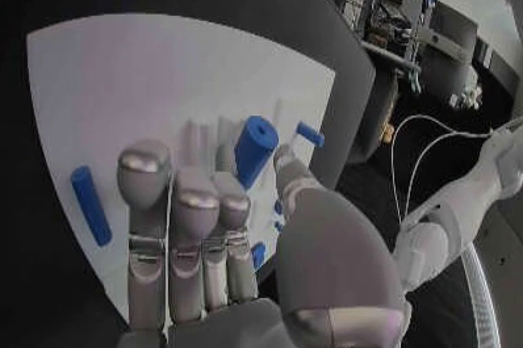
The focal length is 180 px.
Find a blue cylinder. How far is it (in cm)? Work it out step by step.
Location: (258, 139)
Opposite edges: (236, 142), (266, 160)
Span in pixels = √((266 − 236)² + (160 − 142)²) = 35 px
True span ≈ 3.1 cm
Distance = focal length × true span / span in pixels = 180 × 3.1 / 35 = 15.9 cm
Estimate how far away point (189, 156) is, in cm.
15.2
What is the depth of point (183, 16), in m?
0.092
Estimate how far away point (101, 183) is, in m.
0.102
